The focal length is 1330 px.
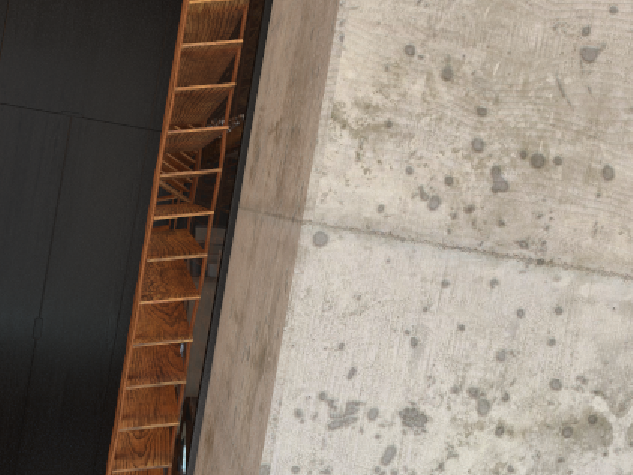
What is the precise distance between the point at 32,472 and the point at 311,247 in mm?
5607

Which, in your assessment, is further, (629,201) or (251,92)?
(251,92)

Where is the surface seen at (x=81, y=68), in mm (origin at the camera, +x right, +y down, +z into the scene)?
(-1092, -787, 6187)

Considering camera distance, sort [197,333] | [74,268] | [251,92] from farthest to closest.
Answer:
[74,268] > [197,333] > [251,92]

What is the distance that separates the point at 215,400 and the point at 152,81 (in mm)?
4940

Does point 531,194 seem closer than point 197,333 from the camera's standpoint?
Yes

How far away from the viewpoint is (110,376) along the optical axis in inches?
246

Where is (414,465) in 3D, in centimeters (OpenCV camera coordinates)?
(7, 16, 91)

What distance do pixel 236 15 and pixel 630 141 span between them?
872 millimetres

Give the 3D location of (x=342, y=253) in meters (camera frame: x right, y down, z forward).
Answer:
(0.02, 0.01, 0.90)

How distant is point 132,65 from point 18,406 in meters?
1.69

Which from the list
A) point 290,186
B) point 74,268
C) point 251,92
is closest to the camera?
point 290,186

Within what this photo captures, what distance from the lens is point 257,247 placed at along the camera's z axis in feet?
4.00

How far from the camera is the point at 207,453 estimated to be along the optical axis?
1.40 meters

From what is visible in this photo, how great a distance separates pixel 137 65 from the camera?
6.22 m

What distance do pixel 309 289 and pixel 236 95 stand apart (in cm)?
119

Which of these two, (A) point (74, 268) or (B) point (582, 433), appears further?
(A) point (74, 268)

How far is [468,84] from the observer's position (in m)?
0.91

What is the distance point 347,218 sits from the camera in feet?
2.95

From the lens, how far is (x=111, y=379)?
6.26 metres

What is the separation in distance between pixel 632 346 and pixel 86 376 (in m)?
5.50

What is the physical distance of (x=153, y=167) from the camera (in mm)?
6246

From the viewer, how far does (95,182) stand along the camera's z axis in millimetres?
6218
